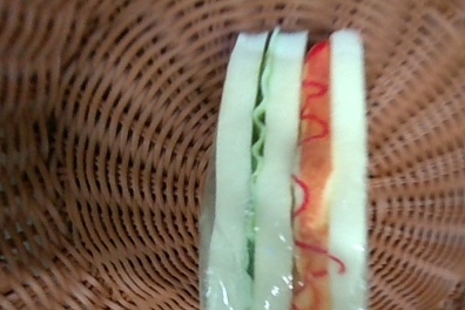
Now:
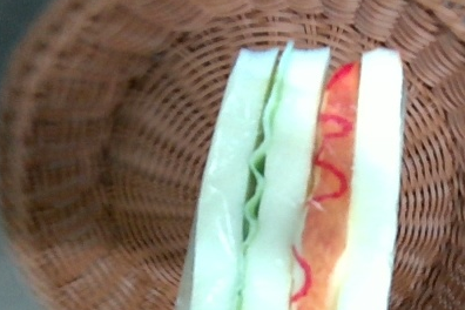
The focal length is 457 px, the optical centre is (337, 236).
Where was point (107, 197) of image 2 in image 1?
[57, 183]
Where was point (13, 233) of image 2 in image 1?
out of view
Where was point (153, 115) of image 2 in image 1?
[122, 73]
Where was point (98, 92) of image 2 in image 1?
[41, 33]
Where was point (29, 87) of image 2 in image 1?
out of view
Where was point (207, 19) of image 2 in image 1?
out of view
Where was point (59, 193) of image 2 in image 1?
out of view
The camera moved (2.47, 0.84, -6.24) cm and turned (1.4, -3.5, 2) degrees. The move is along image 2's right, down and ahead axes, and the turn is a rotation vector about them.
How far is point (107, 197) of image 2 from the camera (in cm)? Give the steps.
In image 1: (57, 183)
Lens distortion: small
Corrected for the turn = (57, 183) rotated by (-1.4, 3.5, -2) degrees = (93, 205)
Disparity in x = 93 - 107 = -14 px
Pixels from centre = 93 - 337 = -244 px
Depth = (focal length * move right - pixels from centre * move ahead) / disparity = (457 * 2.47 - (-244) * (-6.24)) / (-14) = (1128.79 - 1522.56) / (-14) = -393.77 / (-14) = 28.1 cm
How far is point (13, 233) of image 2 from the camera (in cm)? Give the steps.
In image 1: out of view, so can't triangulate
Depth by eye: about 24.1 cm
